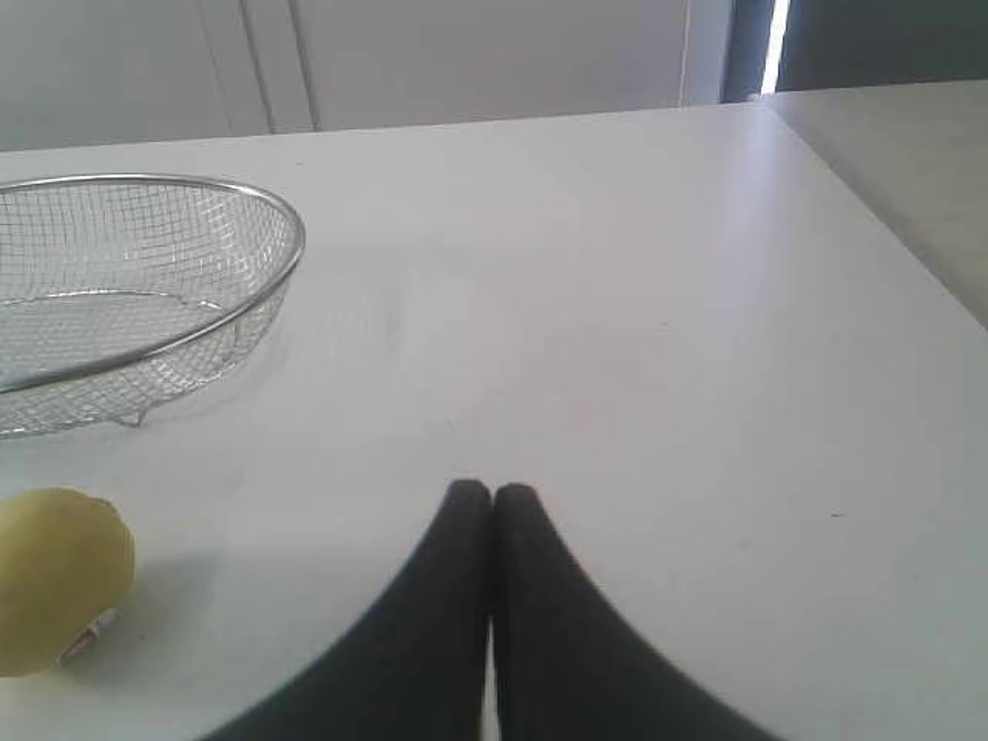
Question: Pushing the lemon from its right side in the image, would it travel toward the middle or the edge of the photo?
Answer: the edge

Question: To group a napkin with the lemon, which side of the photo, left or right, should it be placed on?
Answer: left

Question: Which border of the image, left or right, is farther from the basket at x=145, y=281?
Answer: right

